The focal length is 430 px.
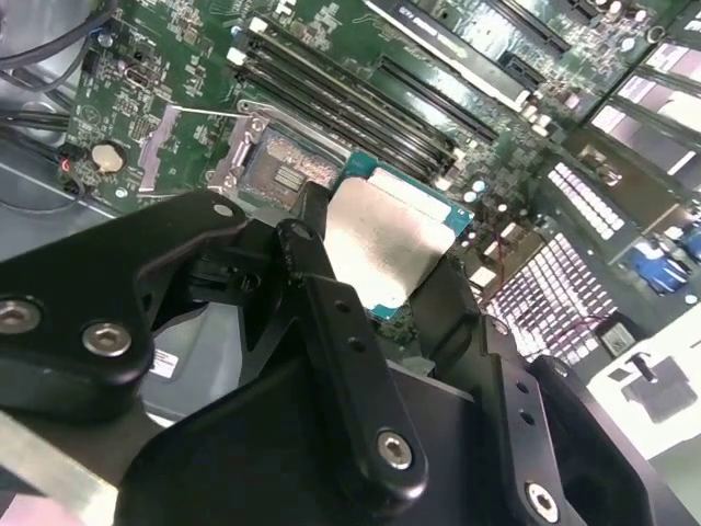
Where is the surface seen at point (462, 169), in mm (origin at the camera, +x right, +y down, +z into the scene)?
(77, -62, 293)

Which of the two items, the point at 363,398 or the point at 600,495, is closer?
the point at 363,398

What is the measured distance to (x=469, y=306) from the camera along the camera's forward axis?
128mm

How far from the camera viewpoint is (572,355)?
21.9cm

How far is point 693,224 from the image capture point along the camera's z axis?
0.635 ft

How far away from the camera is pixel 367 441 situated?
0.06m

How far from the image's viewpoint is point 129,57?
261mm

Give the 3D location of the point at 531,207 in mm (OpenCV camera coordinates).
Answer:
(131, -38, 309)

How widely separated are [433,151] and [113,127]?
0.21 meters

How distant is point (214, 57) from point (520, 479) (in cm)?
27.2

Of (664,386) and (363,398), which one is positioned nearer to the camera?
(363,398)

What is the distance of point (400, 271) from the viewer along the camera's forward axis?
0.491 ft

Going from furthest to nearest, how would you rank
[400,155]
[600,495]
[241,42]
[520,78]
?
[400,155] → [520,78] → [241,42] → [600,495]

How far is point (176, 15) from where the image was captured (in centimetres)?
24.9

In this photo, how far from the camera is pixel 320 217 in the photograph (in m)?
0.12

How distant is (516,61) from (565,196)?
0.281 ft

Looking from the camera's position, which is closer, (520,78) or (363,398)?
(363,398)

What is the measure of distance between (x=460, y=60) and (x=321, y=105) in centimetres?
10.4

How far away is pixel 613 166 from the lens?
0.768 feet

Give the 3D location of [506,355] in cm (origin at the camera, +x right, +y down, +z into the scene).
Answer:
(3.9, 2.4, 10.8)

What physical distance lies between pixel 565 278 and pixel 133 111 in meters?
0.29

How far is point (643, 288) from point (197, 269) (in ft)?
0.68

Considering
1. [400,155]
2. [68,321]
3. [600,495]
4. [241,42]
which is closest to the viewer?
[68,321]
